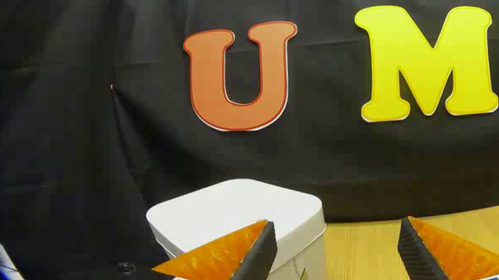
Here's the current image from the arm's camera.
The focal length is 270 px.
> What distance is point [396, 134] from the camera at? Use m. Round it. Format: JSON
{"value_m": 0.53}
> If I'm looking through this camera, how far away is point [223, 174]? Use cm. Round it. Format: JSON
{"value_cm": 70}
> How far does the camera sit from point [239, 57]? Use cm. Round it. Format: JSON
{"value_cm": 63}
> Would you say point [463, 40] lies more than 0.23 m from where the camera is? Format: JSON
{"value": true}
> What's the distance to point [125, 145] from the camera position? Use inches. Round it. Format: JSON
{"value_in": 31}
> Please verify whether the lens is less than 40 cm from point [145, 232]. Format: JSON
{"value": false}
